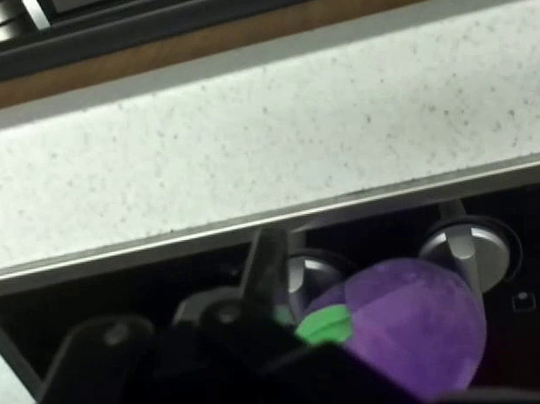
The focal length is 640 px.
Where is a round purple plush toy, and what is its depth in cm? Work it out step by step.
Pixel: (411, 326)
Edges: (340, 284), (481, 358)
Apparent span = sqrt((481 - 340)**2 + (358 - 284)**2) = 159 px
Physical span ~ 6.2 cm
Distance from the camera = focal length * physical span / apparent span = 640 * 6.2 / 159 = 25.0 cm
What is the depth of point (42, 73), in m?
0.390
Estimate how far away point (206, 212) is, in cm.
28.3
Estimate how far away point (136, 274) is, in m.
0.296
